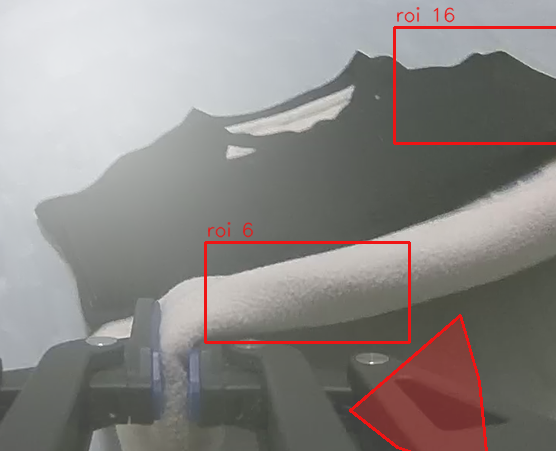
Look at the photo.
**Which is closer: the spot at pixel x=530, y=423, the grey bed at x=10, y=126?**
the spot at pixel x=530, y=423

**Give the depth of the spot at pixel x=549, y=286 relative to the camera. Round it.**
roughly 11 inches

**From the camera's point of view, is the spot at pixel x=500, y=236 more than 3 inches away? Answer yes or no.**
yes

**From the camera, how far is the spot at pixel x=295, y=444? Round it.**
roughly 3 inches

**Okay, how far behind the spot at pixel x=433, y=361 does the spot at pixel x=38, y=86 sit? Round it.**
roughly 12 inches

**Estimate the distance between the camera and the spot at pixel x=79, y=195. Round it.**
roughly 14 inches

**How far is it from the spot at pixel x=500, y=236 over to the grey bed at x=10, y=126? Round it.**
roughly 18 inches

